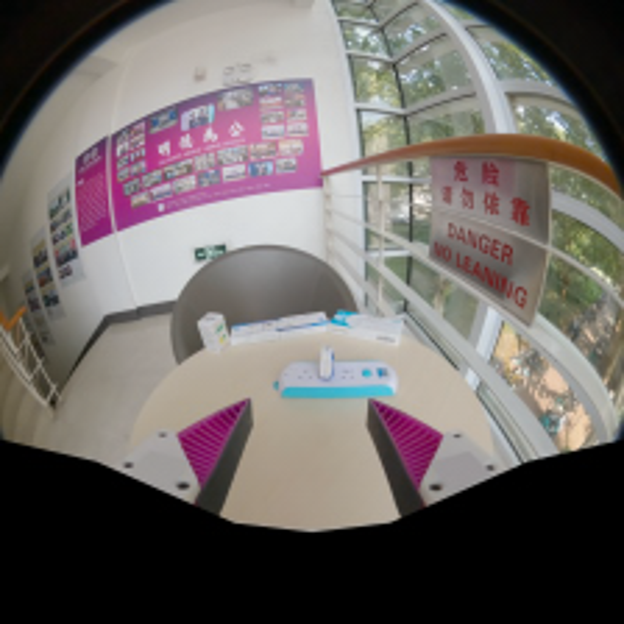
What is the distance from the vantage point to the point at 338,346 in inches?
19.23

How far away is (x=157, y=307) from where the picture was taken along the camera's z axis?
2.306m

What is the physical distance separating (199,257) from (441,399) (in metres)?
2.353

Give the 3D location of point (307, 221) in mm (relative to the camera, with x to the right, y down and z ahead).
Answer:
(-42, -833, 2164)

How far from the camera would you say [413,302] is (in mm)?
798

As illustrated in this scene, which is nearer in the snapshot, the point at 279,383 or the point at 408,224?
the point at 279,383

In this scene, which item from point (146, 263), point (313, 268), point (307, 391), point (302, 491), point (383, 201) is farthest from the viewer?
point (146, 263)

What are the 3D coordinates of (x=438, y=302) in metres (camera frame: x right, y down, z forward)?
(1.242, -0.087, 2.174)

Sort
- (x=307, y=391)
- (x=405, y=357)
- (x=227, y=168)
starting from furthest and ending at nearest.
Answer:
(x=227, y=168), (x=405, y=357), (x=307, y=391)

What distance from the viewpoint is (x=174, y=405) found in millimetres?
358

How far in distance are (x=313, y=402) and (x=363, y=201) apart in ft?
7.340

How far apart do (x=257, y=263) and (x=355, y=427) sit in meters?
0.958

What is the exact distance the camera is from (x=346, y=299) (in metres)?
1.056

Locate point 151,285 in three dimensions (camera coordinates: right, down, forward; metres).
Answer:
(-1.728, -0.275, 2.201)

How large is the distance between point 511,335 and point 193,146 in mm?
2965

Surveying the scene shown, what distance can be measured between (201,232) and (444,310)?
7.972 ft

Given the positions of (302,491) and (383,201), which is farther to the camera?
(383,201)

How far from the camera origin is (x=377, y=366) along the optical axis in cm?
38.6

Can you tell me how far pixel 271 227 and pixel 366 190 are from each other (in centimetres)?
98.4

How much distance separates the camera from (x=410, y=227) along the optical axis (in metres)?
2.329

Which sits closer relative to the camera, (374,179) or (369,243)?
(374,179)

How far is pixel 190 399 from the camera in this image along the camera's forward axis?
37.3cm

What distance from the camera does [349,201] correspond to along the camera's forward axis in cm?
212.3
